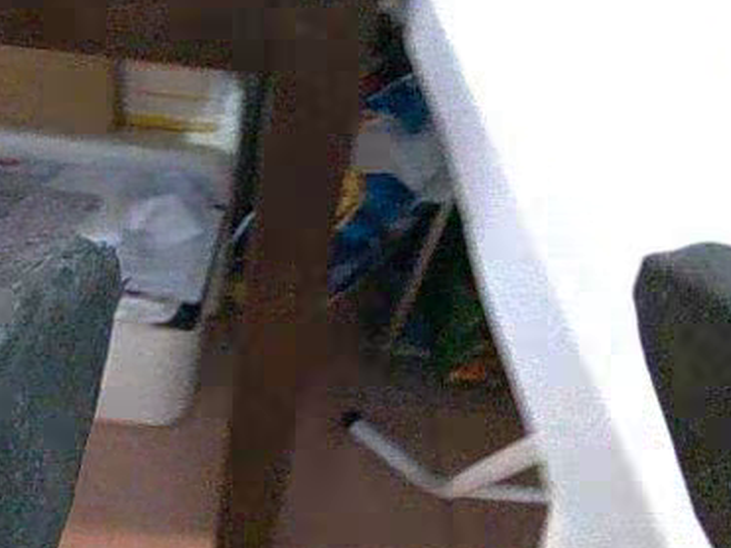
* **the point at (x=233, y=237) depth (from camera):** 111.7 cm
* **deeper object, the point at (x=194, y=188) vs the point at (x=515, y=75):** the point at (x=194, y=188)
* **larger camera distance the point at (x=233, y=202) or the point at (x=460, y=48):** the point at (x=233, y=202)
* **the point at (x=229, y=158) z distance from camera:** 105.7 cm
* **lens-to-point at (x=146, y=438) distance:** 101.9 cm
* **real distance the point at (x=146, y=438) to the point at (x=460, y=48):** 79.3 cm
